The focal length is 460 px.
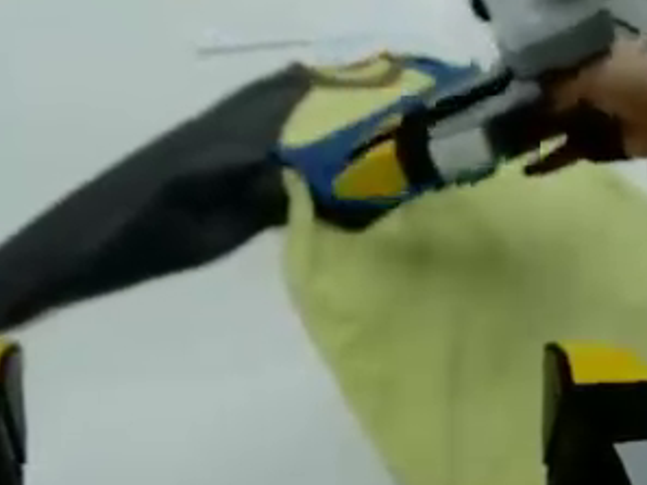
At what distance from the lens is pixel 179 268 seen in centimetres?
26.5

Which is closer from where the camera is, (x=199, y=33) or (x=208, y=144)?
(x=208, y=144)

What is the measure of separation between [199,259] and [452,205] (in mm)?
182

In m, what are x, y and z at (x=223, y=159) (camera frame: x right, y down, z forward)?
(-0.074, -0.060, 0.332)

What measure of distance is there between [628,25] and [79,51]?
4904mm

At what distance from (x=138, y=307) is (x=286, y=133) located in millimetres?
193

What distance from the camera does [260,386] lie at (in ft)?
0.73

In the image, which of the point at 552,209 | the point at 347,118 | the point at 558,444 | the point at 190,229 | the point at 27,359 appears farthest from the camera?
the point at 347,118

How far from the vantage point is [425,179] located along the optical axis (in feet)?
0.85

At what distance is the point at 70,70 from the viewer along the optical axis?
415 mm

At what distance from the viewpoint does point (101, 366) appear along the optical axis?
21.4 centimetres

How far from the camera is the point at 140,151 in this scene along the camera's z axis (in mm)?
334

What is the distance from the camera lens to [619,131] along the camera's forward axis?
0.722ft

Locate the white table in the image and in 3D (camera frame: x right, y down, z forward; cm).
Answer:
(110, 14), at (-29.6, -31.0, 53.6)

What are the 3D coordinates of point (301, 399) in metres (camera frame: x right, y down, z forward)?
(-0.009, 0.078, 0.221)

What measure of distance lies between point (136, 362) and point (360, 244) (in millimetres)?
154

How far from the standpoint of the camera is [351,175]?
10.90 inches

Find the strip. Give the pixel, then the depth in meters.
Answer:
(251, 42), 0.498 meters

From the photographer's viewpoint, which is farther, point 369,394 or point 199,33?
point 199,33
